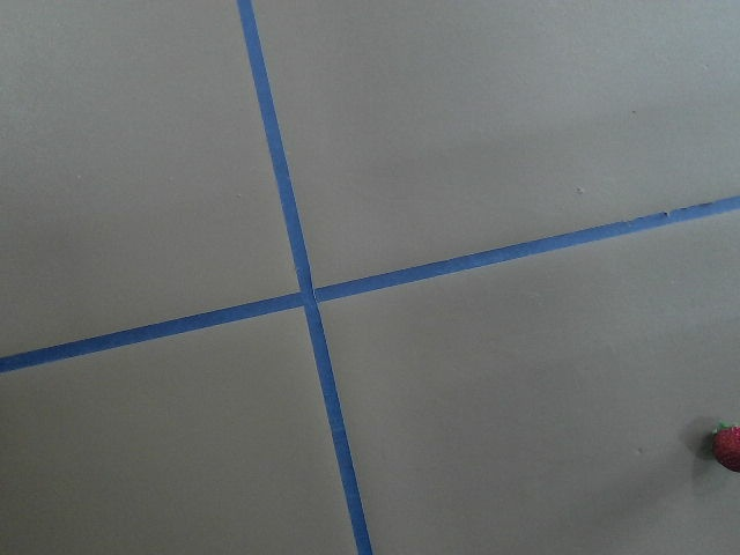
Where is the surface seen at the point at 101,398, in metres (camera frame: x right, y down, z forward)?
(-0.179, 0.078, 0.358)

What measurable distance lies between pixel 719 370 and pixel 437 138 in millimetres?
265

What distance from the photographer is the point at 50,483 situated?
1.160 feet

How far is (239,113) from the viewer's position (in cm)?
37.1

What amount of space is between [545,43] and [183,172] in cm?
27.3

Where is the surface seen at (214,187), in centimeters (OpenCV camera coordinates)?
(-10.7, -6.3, 36.8)

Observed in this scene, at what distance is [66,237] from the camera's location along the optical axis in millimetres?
360

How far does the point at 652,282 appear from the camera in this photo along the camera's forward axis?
1.272ft

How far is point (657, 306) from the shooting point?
0.39 metres

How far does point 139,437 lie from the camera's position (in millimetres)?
359

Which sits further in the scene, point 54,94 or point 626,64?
point 626,64

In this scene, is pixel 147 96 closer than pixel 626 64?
Yes

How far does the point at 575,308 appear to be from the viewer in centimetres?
38.3

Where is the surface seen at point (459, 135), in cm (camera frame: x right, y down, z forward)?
(6.3, -10.3, 38.2)

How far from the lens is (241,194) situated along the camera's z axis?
369 millimetres

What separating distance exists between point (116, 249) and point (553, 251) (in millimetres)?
302

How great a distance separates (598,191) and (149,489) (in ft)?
1.22

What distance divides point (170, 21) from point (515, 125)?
0.824 feet

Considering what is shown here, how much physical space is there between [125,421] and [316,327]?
0.14 m

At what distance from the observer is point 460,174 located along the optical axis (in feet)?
1.25
